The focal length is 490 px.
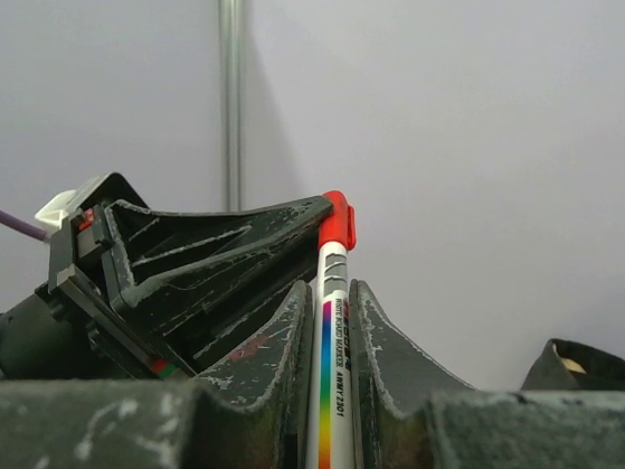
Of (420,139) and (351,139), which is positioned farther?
(351,139)

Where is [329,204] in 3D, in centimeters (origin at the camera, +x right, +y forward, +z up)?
(0.7, 19.2, 1.2)

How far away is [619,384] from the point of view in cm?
58.9

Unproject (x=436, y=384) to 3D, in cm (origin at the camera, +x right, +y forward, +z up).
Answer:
(1.9, 7.4, -2.3)

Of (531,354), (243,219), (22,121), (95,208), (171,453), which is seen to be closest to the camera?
(171,453)

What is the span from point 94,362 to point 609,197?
0.649 m

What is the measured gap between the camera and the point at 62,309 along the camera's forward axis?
0.172m

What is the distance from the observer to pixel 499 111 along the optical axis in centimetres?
68.2

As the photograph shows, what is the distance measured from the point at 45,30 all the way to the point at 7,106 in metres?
0.117

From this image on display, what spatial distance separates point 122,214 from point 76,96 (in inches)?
20.65

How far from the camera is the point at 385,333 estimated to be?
10.0 centimetres

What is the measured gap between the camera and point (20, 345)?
0.634 ft

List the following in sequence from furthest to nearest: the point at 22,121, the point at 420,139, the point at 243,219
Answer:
1. the point at 420,139
2. the point at 22,121
3. the point at 243,219

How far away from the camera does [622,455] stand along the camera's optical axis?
0.030 metres

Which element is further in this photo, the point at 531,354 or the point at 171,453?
the point at 531,354

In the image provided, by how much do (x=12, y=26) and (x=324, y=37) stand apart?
17.72 inches

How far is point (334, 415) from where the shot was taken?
0.340ft

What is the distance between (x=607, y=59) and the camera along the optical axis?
23.70 inches

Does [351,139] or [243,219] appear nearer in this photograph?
[243,219]

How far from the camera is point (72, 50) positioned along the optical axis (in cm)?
67.0

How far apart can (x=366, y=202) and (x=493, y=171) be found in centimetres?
21.3

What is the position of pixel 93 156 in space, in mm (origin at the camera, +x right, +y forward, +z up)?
(-305, 695, 110)

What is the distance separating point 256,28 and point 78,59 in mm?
337
